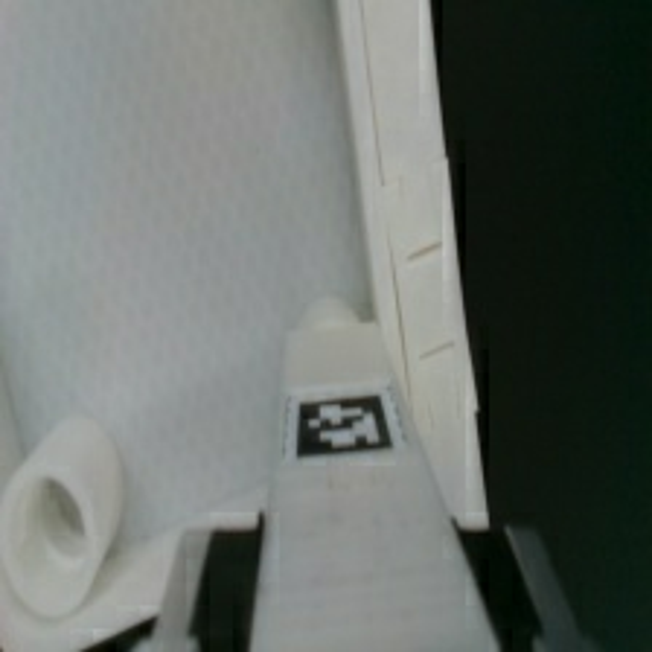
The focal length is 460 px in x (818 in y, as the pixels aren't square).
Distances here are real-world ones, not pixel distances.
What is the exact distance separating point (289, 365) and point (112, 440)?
10.4 centimetres

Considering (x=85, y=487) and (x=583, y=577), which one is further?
(x=583, y=577)

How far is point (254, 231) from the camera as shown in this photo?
0.175 m

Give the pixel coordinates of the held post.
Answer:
(344, 438)

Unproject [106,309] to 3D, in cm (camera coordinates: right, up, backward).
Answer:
(-8.6, 0.2, -17.6)

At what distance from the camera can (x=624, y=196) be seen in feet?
0.592

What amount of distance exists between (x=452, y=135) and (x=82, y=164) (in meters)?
0.138

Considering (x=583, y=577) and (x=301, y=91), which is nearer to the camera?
(x=301, y=91)

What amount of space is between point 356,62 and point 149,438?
0.374ft

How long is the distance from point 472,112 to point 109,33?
5.28 inches

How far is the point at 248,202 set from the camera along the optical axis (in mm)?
174

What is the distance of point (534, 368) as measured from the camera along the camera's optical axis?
187 millimetres

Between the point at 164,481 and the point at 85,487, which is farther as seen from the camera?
the point at 164,481

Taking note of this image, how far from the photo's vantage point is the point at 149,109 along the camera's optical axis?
0.552 feet

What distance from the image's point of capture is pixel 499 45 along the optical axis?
172 millimetres

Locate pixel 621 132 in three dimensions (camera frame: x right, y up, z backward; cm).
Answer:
(11.2, 4.1, -17.7)

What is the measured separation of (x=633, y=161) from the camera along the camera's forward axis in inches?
7.04

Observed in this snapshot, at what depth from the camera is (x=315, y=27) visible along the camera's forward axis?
0.546 feet

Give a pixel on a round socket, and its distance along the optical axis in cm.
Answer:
[59, 525], 17.7 cm
